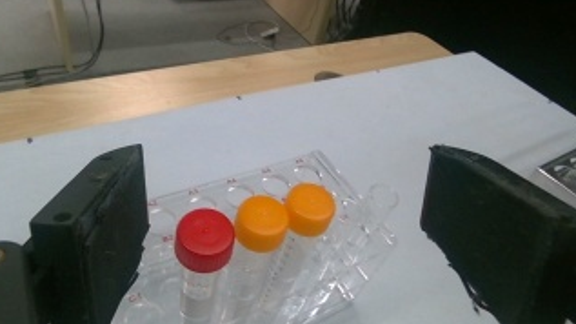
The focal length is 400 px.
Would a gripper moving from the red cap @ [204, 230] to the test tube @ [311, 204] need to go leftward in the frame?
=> no
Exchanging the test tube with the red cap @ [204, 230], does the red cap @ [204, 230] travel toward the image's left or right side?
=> right
